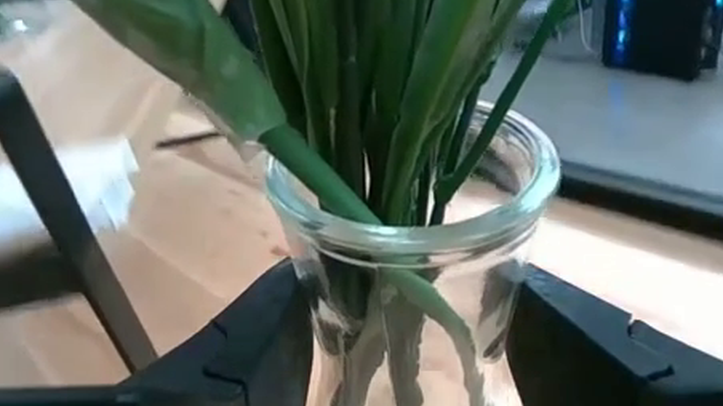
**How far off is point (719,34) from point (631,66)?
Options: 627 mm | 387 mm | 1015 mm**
387 mm

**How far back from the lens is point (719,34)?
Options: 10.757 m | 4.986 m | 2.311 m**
2.311 m

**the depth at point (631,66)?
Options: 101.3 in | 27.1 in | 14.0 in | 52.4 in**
101.3 in

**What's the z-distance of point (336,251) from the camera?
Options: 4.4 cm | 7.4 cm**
7.4 cm

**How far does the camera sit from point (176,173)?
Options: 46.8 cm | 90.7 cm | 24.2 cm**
46.8 cm

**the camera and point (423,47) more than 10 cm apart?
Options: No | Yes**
No

